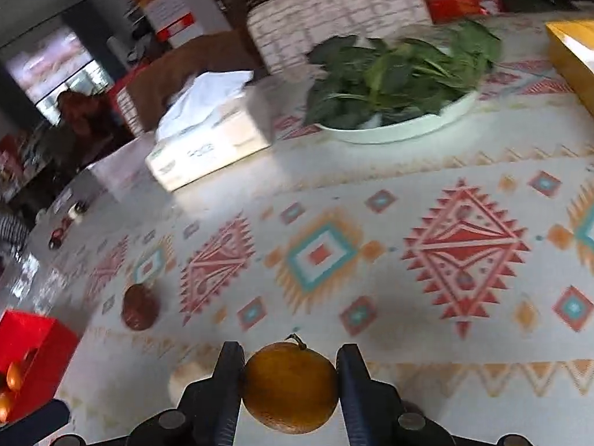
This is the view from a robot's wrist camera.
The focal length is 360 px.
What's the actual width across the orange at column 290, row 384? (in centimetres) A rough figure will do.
3 cm
